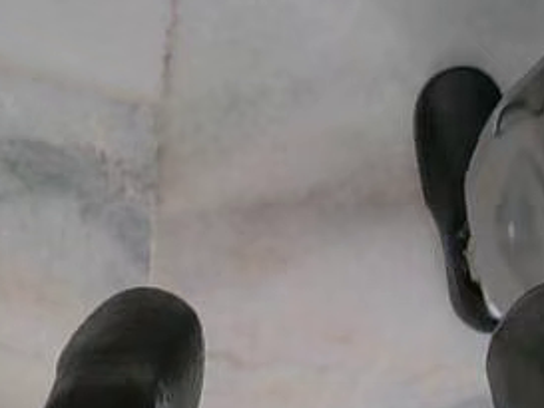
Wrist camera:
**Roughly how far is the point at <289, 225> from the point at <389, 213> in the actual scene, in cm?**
About 7.5 centimetres.

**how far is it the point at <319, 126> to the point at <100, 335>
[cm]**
Just about 51.7 centimetres.

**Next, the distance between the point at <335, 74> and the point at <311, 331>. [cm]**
Around 19.3 centimetres, point to point.

